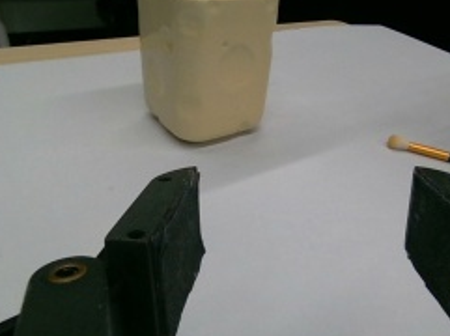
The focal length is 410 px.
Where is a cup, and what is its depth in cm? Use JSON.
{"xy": [206, 12], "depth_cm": 25.3}
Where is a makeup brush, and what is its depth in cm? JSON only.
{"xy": [400, 144], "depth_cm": 35.4}
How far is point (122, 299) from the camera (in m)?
0.076
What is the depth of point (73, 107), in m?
0.343
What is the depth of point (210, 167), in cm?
30.1
